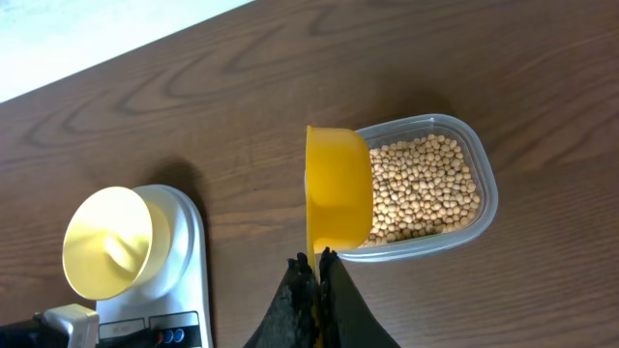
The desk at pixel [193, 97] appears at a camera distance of 46.2 cm.
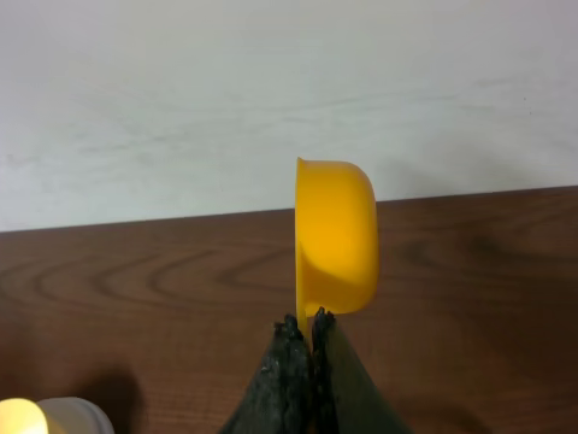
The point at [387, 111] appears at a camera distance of 40.2 cm.
